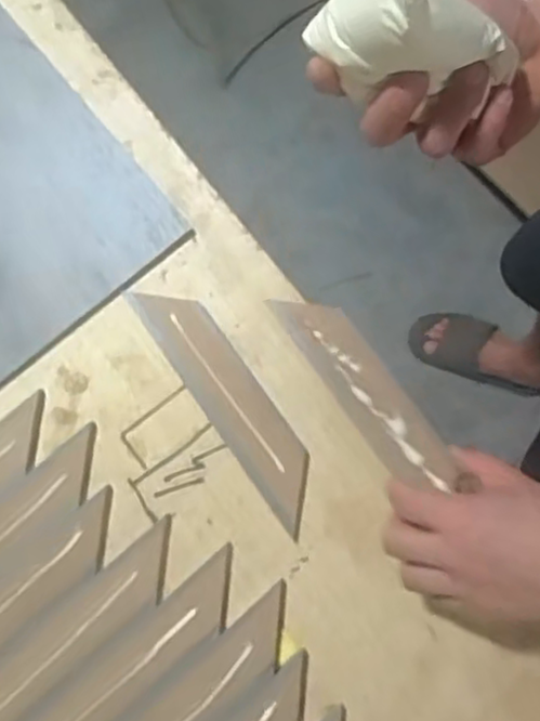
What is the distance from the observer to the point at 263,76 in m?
1.495

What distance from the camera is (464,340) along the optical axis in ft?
4.396

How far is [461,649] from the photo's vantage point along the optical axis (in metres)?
0.568

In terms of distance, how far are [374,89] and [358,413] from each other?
0.270 m

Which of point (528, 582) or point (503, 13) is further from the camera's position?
point (528, 582)

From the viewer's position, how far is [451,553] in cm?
49.6

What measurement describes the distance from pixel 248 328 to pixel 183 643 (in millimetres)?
228

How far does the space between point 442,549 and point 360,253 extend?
99.2cm

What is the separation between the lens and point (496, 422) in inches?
51.01

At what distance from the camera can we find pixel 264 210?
1.473 meters

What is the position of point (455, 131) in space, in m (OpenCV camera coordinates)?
(0.098, -0.121, 0.377)

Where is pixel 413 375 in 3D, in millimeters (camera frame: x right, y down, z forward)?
(259, 24, 1338)

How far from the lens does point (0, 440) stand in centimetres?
60.6

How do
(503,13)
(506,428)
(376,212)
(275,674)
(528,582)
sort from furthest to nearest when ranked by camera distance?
(376,212)
(506,428)
(275,674)
(528,582)
(503,13)

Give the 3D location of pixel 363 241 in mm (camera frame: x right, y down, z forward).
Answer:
(183, -233, 1442)

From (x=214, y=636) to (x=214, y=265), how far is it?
0.892 feet

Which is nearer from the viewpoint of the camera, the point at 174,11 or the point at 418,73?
the point at 418,73

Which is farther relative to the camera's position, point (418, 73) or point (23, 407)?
point (23, 407)

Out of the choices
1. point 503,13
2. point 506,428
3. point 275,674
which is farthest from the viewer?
point 506,428

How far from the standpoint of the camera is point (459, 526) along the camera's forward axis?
49.6 centimetres

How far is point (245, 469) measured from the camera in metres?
0.597

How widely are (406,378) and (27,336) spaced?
0.835 metres

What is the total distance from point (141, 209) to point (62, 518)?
0.794 feet
